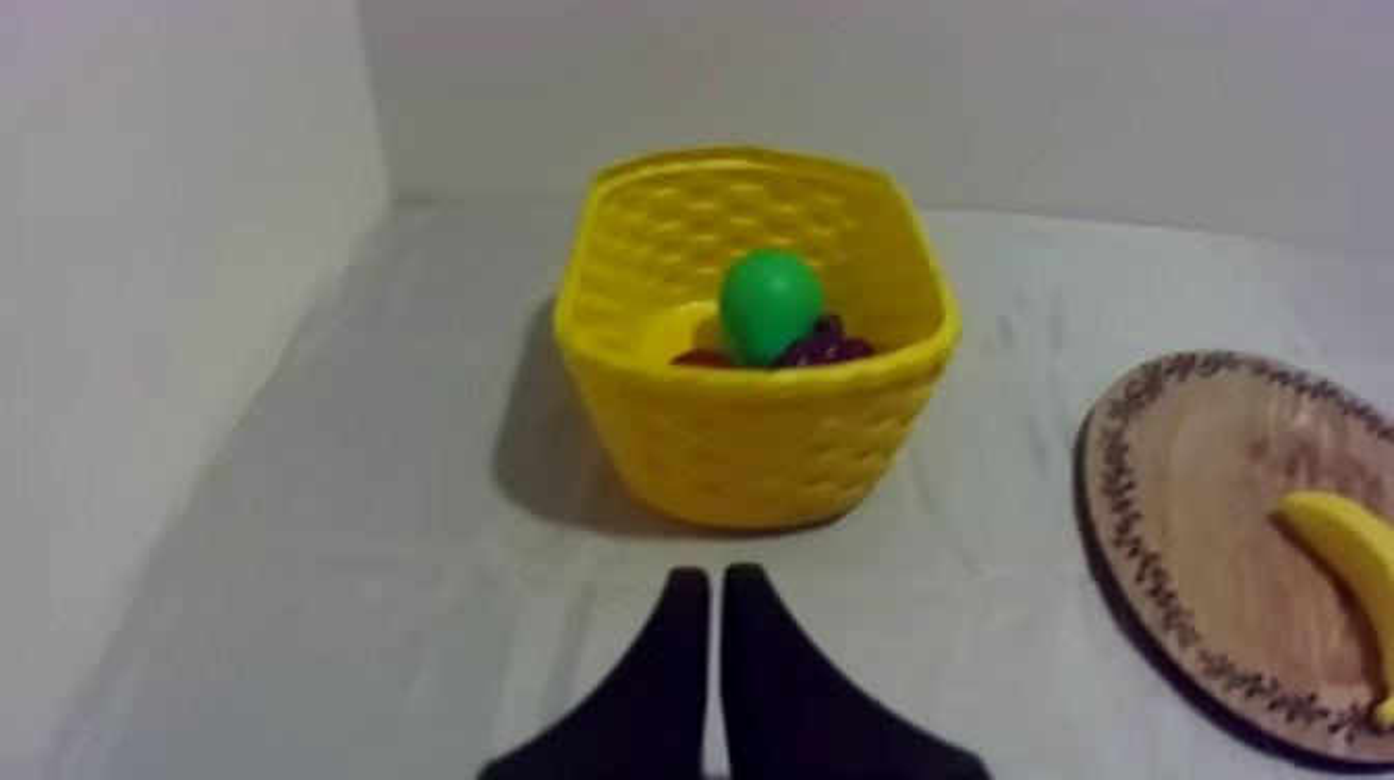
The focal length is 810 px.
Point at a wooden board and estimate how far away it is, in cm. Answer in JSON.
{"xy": [1216, 432], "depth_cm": 42.6}
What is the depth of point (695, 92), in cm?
63.0
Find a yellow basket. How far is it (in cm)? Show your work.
Position in the image: (747, 449)
Opposite edges: (561, 291), (932, 383)
Apparent size = √((932 − 561)² + (383 − 291)²) = 382 px
True size ≈ 17.3 cm
Distance = focal length × true size ÷ apparent size = 810 × 17.3 ÷ 382 = 36.7 cm
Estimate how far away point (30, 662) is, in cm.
27.7
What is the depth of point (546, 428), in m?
0.463
